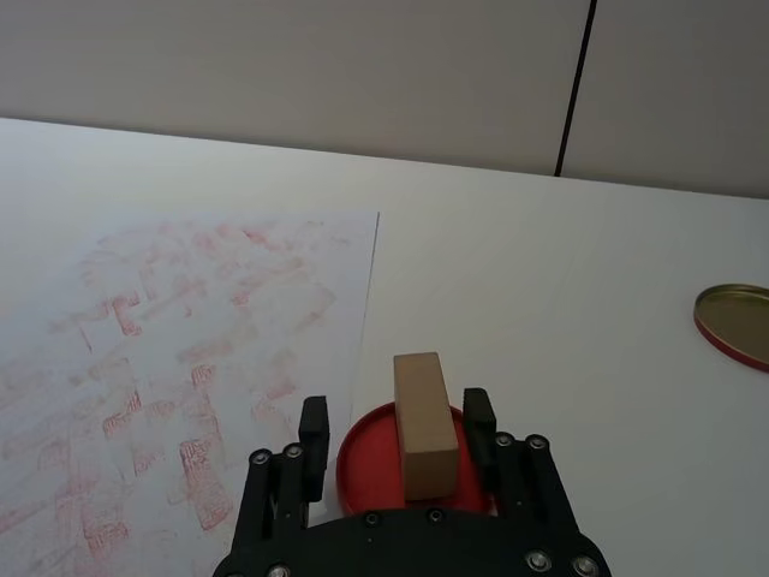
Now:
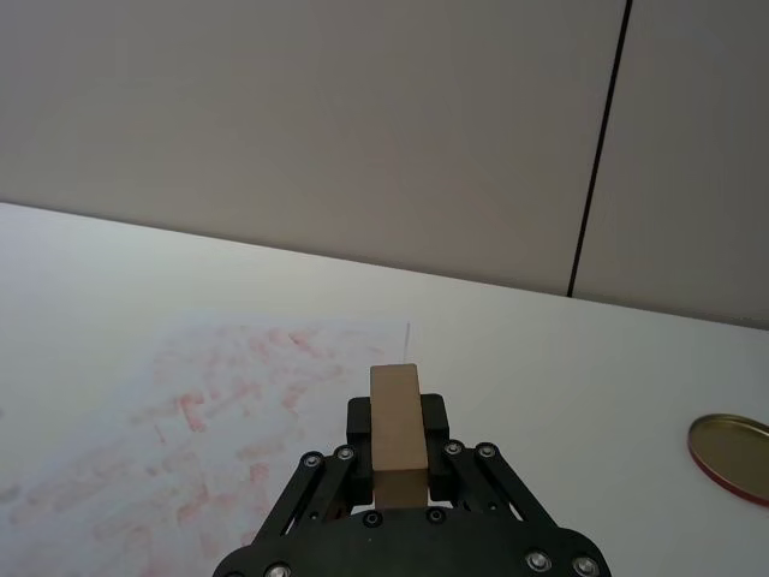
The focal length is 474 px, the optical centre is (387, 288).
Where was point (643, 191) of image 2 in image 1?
[645, 44]
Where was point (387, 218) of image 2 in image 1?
[350, 98]
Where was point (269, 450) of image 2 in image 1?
[215, 350]
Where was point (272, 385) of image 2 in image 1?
[219, 281]
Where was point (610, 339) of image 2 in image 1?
[605, 217]
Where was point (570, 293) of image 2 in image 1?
[558, 172]
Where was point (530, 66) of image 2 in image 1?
out of view
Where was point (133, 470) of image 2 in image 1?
[53, 381]
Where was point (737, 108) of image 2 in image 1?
out of view
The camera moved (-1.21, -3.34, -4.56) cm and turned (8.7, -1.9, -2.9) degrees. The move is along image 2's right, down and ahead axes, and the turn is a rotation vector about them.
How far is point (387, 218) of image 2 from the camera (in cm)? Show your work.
Match in image 1: (350, 98)
Lens distortion: small
Corrected for the turn = (350, 98) rotated by (-8.7, 1.9, 2.9) degrees = (375, 176)
Parallax in y = 176 − 218 = -42 px
Pixels from centre = 176 − 288 = -112 px
Depth = (focal length × move down − pixels from centre × move ahead) ÷ parallax = (474 × (-3.34) − (-112) × (-4.56)) ÷ (-42) = (-1583.16 − 510.72) ÷ (-42) = -2093.88 ÷ (-42) = 49.9 cm
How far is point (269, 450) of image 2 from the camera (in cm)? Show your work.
Match in image 1: (215, 350)
Lens distortion: small
Corrected for the turn = (215, 350) rotated by (-8.7, 1.9, 2.9) degrees = (223, 415)
Parallax in x = 223 − 269 = -46 px
Pixels from centre = 223 − 387 = -164 px
Depth = (focal length × move right − pixels from centre × move ahead) ÷ parallax = (474 × (-1.21) − (-164) × (-4.56)) ÷ (-46) = (-573.54 − 747.84) ÷ (-46) = -1321.38 ÷ (-46) = 28.7 cm
